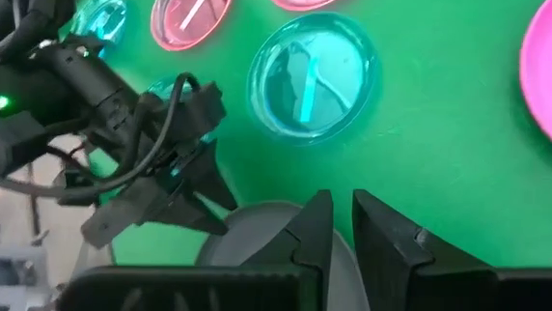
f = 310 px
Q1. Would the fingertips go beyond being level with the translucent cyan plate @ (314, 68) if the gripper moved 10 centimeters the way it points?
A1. no

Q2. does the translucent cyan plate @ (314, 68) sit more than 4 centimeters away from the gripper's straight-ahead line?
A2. no

